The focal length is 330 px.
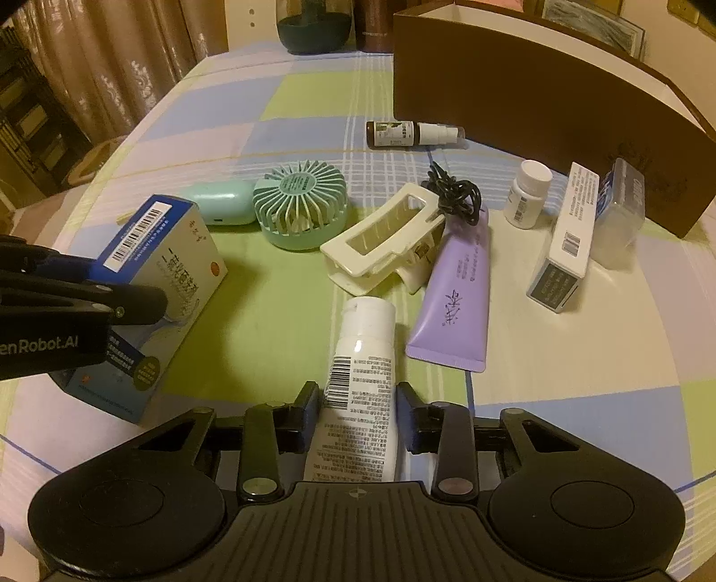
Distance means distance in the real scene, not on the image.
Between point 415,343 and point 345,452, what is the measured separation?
0.257ft

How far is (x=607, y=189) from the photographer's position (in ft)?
0.602

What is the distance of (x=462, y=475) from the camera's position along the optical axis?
0.062 meters

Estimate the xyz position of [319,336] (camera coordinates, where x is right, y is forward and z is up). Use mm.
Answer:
(-21, 187, -14)

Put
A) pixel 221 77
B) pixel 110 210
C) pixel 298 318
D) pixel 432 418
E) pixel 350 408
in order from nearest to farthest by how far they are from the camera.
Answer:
1. pixel 432 418
2. pixel 350 408
3. pixel 298 318
4. pixel 110 210
5. pixel 221 77

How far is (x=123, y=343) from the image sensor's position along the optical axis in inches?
5.35

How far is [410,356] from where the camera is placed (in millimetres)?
178

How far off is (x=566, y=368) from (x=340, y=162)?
0.234 meters

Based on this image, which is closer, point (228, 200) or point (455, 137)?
point (228, 200)

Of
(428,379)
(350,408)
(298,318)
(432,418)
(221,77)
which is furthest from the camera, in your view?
(221,77)

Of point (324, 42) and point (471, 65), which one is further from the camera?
point (324, 42)

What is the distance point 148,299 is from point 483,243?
0.611 feet

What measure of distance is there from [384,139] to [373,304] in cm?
17.8

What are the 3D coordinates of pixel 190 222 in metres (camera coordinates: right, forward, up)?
(-0.089, 0.159, 0.047)

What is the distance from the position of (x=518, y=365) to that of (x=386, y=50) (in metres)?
0.506

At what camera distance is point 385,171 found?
260 millimetres

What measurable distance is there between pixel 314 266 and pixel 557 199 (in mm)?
211

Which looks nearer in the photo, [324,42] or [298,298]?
[298,298]

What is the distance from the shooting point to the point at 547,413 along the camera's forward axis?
0.157 m

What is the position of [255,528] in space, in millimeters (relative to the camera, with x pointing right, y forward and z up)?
(-17, 45, -36)

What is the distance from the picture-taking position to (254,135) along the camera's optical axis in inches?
11.74

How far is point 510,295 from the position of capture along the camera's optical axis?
19.5 cm

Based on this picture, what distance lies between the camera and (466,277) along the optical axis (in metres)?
0.185
